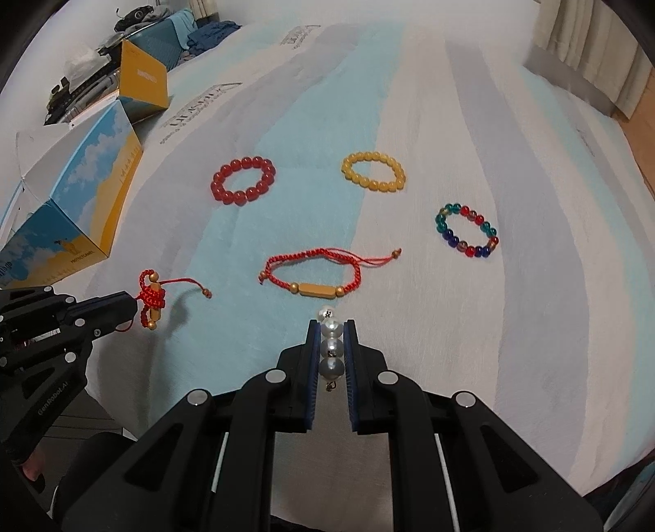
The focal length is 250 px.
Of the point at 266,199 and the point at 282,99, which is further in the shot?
the point at 282,99

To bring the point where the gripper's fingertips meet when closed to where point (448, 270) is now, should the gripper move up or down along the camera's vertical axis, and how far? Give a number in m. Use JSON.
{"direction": "up", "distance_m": 0.033}

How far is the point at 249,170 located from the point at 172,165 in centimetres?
13.5

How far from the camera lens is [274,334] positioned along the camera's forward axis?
0.186 meters

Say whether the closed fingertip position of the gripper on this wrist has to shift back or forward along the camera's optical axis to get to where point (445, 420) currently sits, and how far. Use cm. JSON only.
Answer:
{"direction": "back", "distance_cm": 7.0}

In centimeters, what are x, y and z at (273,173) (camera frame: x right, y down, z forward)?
(-6.7, -10.3, 26.2)

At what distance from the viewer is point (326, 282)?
203 millimetres

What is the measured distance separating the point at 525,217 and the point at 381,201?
7.33 inches

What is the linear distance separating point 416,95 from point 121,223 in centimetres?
54.0

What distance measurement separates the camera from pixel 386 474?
0.439 ft

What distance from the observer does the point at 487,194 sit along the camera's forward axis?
0.251 meters

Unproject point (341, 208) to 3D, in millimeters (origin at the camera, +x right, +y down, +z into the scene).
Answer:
(7, -56, 237)

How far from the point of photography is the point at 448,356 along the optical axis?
174 millimetres

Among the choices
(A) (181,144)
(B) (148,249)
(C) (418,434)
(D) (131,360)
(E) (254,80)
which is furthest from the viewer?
(E) (254,80)

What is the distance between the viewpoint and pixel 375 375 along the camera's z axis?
0.257ft

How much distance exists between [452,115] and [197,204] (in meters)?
0.429

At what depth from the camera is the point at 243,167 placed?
26.9cm

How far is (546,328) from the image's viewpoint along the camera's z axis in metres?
0.177

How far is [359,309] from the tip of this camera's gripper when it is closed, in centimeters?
6.7

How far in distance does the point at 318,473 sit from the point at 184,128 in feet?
1.664

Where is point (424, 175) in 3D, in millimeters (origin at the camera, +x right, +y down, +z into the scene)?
(104, -105, 263)

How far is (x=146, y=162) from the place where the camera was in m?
0.297

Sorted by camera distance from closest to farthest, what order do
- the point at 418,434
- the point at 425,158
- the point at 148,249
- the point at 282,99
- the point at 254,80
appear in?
the point at 418,434 < the point at 148,249 < the point at 425,158 < the point at 282,99 < the point at 254,80

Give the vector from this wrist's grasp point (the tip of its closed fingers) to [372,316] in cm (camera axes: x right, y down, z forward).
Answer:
(2.9, 0.1, 6.2)

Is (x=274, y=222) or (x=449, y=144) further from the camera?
(x=449, y=144)

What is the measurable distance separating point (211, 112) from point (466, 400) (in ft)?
1.681

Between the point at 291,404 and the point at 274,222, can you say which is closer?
the point at 291,404
